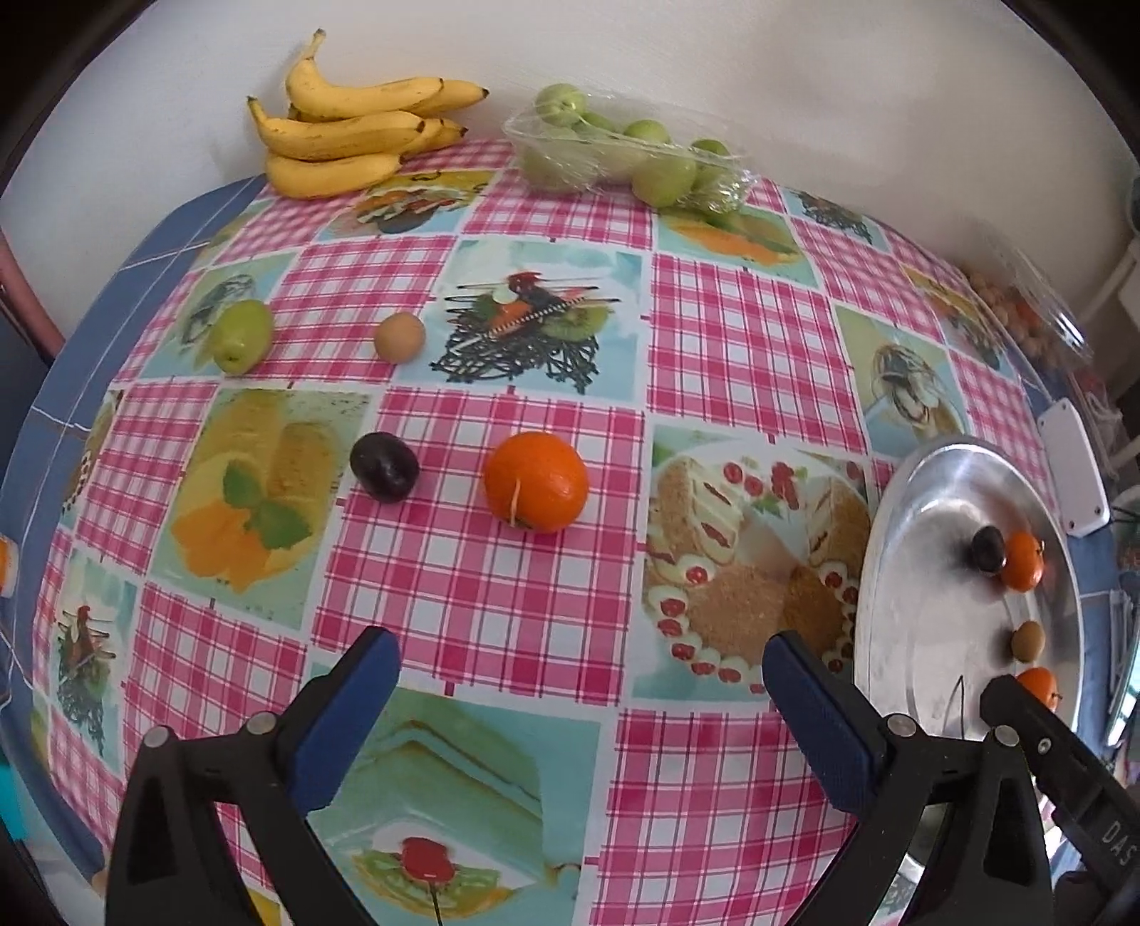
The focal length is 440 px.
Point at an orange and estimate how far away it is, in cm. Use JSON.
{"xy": [536, 480], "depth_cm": 14.0}
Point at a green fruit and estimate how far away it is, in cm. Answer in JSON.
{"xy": [239, 342], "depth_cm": 16.7}
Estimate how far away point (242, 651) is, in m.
0.136
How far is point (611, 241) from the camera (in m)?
0.235
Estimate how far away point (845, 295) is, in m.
0.237
